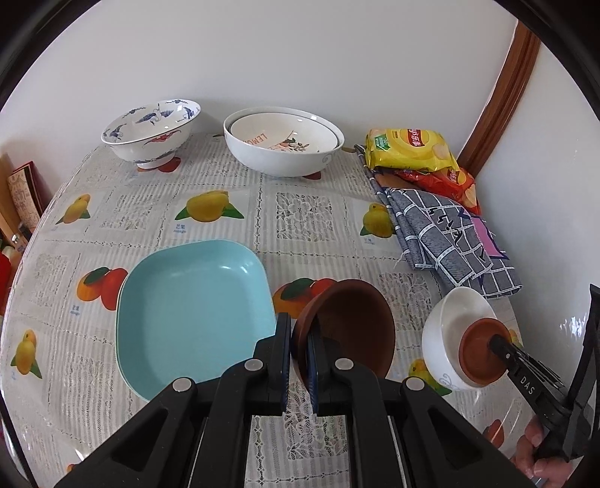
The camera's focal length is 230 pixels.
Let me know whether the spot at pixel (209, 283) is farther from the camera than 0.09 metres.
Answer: yes
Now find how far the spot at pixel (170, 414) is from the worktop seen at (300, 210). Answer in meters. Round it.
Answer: 0.28 metres
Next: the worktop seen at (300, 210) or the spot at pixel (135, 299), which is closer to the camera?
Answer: the spot at pixel (135, 299)
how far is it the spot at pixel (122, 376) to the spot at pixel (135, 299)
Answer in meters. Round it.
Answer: 0.08 metres
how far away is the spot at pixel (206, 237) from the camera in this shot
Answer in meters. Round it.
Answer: 0.26 metres
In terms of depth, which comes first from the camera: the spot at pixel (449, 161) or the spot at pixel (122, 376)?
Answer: the spot at pixel (122, 376)
